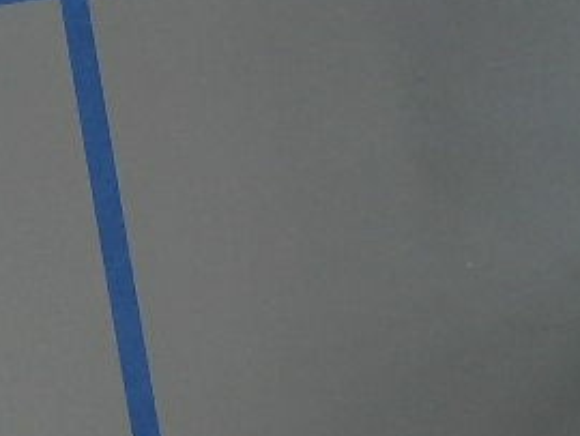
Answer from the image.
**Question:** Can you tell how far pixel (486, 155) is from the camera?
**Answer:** around 37.7 cm

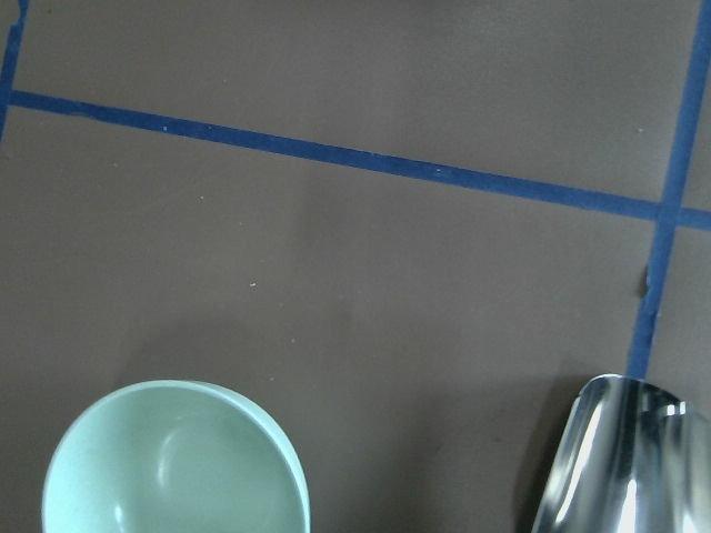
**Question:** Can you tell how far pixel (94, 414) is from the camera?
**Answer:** around 26.1 cm

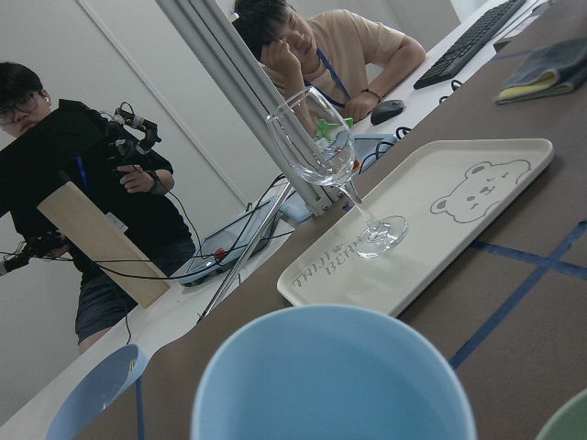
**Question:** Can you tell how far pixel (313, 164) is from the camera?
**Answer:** around 45.7 cm

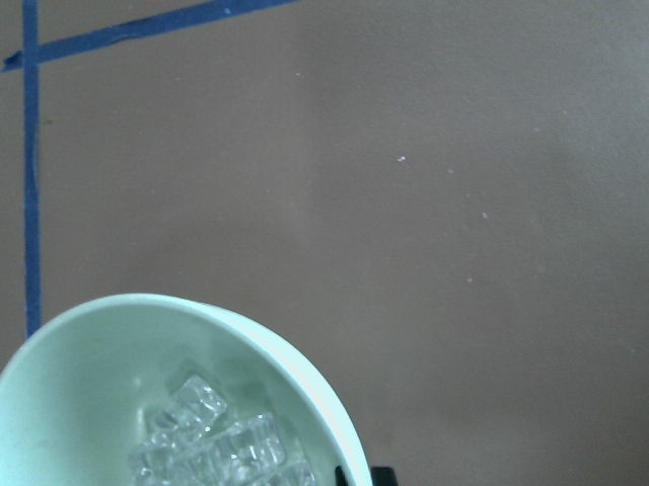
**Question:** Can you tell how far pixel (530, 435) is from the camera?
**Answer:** around 17.5 cm

